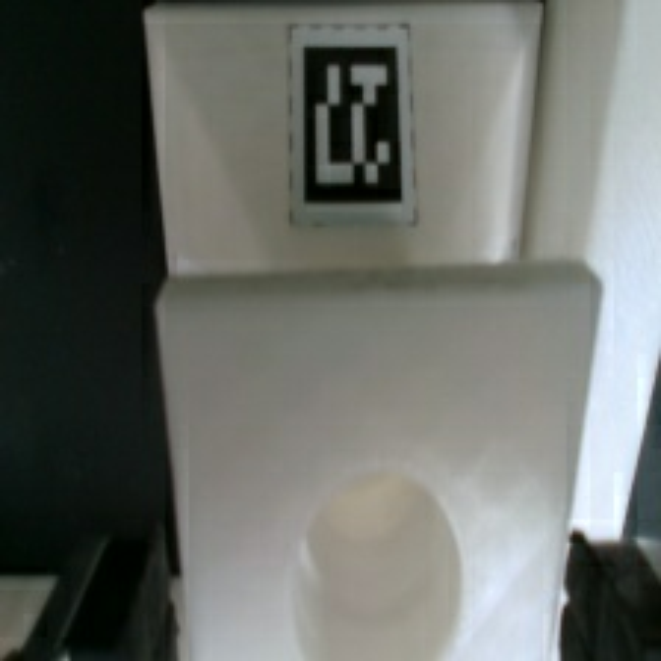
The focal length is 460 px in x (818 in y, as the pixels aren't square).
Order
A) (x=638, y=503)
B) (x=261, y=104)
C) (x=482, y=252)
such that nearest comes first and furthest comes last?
(x=261, y=104) → (x=482, y=252) → (x=638, y=503)

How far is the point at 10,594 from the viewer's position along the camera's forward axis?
13.8cm

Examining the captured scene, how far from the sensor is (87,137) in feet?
0.367

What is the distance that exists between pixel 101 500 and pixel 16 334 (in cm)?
3.4

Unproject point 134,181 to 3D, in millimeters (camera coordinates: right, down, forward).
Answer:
(-49, -20, 115)

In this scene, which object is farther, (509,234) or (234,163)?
(509,234)

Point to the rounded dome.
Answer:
(385, 562)

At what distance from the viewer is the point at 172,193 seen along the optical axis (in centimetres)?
9.2

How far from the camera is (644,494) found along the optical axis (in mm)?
148

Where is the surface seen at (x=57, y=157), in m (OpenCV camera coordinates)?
(-0.067, -0.023, 0.113)

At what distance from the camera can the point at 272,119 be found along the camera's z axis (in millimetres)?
89

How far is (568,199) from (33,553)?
6.09 inches

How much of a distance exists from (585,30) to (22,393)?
0.481 ft

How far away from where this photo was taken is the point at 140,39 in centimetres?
10.7

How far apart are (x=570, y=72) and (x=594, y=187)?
17 mm

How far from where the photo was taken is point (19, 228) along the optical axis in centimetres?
11.6

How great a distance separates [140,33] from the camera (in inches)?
4.21

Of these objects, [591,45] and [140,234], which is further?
[140,234]
